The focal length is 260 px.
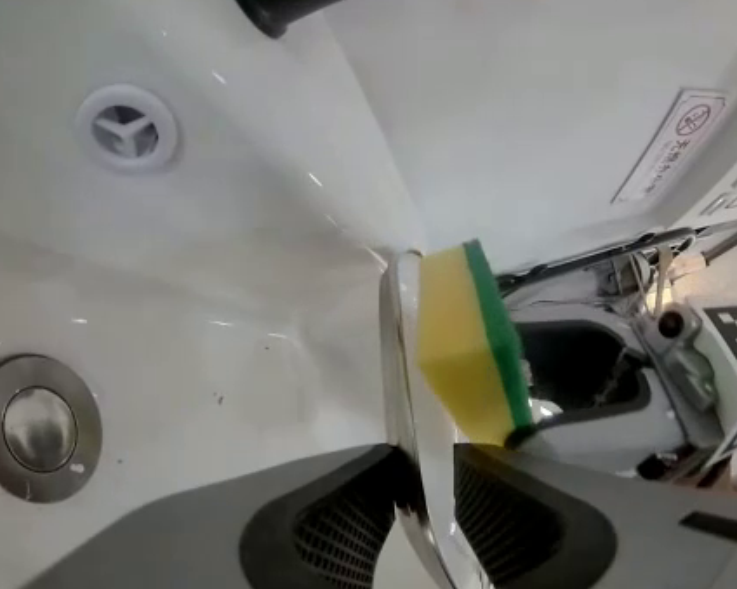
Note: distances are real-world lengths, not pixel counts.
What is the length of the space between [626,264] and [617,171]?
526 mm

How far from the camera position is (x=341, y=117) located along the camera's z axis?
0.496ft

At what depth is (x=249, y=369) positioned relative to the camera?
17.4cm

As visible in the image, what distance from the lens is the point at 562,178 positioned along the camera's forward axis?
0.288 meters

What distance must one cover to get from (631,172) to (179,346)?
1.882ft

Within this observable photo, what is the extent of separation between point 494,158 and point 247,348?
30.4 cm

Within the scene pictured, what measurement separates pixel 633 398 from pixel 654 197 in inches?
20.62

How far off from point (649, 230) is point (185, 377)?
0.798 metres

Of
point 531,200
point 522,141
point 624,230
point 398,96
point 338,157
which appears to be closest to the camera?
point 338,157

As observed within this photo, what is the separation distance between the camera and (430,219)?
348 mm

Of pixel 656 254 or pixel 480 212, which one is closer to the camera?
pixel 480 212

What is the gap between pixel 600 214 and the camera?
368 millimetres

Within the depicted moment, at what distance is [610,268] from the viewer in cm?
60.3

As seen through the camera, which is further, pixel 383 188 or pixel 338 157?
pixel 383 188

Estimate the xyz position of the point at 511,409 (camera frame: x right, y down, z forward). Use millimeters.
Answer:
(59, 48, 92)

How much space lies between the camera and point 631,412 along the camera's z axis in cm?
8.5

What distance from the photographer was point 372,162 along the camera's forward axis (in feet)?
0.644

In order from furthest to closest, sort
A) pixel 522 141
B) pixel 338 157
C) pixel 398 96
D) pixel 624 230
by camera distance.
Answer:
pixel 624 230 > pixel 522 141 > pixel 398 96 > pixel 338 157

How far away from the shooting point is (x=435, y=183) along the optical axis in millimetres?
286

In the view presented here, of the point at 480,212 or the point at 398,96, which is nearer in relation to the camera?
the point at 398,96

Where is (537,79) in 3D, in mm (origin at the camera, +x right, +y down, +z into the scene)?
(141, -200, 168)

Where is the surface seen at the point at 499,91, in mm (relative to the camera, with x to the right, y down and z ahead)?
(107, -185, 182)
